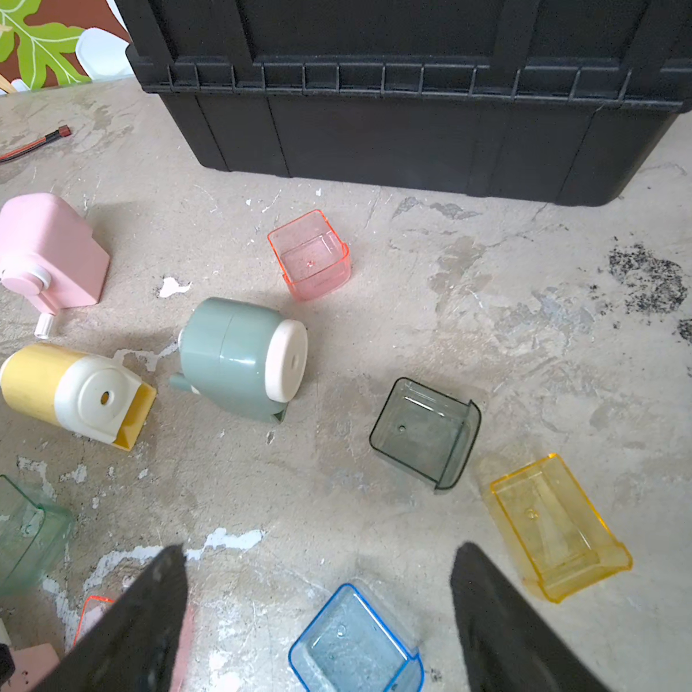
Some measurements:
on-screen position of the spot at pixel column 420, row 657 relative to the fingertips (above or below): Below.
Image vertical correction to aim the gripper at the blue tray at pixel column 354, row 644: Down.
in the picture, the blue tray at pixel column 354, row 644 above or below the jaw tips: Below.
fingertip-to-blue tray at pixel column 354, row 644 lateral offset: Right by 0.022 m.
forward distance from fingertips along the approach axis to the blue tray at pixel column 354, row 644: 0.068 m.
